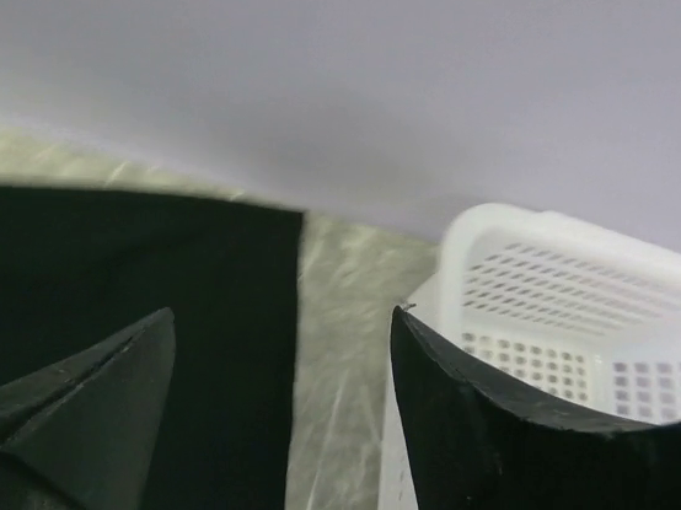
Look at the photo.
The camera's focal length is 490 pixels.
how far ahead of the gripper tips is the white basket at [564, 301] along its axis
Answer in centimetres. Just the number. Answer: 10.3
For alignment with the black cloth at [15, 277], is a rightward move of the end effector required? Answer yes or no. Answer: No
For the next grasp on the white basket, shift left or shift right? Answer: right
